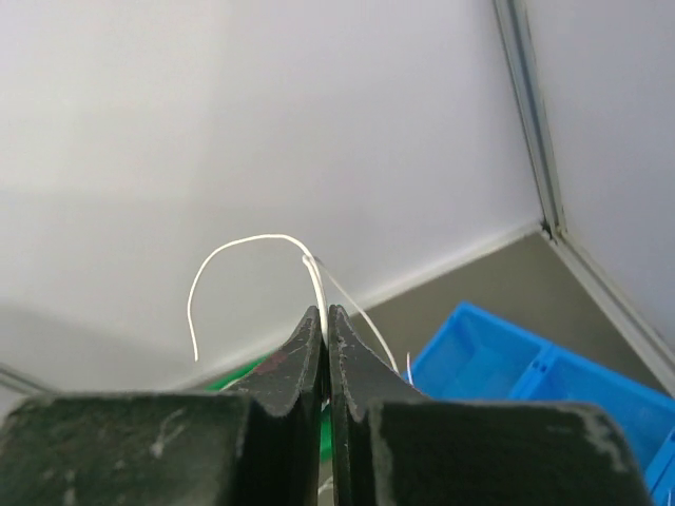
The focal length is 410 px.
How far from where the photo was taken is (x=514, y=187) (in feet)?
2.535

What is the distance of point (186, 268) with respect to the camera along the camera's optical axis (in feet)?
2.658

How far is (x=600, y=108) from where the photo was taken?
1.606 ft

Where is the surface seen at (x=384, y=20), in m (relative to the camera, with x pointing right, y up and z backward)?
(0.065, 0.328, -0.570)

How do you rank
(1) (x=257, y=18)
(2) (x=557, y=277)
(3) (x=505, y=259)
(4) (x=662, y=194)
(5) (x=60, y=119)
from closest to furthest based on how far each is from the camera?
1. (4) (x=662, y=194)
2. (1) (x=257, y=18)
3. (5) (x=60, y=119)
4. (2) (x=557, y=277)
5. (3) (x=505, y=259)

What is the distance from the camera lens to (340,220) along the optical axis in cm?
77.8

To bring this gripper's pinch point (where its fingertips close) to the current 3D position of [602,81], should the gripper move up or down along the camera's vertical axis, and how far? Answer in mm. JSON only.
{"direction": "up", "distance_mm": 217}

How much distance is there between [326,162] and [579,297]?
1.569 feet

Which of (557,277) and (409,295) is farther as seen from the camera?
(409,295)

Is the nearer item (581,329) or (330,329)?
(330,329)

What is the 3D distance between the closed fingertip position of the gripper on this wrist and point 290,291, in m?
0.740

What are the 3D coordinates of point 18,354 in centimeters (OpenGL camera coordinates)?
(-71.3, -22.0, -91.3)

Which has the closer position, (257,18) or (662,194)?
(662,194)

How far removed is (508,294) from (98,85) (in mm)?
742

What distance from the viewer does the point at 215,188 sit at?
2.318ft

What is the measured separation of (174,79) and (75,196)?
0.275m

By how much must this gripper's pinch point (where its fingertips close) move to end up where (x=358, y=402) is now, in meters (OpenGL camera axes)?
(0.007, -0.004, 0.080)

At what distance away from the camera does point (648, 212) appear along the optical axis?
1.626 ft

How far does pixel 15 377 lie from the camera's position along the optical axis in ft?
3.049

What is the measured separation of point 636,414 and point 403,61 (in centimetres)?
55.9

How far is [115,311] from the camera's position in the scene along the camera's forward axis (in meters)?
0.863

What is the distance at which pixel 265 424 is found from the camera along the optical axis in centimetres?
3.8

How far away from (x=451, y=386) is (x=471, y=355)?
2.43 inches

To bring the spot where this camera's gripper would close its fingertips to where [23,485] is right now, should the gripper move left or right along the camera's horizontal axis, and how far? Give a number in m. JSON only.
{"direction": "left", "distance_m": 0.019}

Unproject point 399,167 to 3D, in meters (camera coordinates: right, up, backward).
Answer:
(0.107, 0.156, -0.720)

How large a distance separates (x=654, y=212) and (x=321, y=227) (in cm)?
50.5

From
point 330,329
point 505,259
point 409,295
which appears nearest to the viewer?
point 330,329
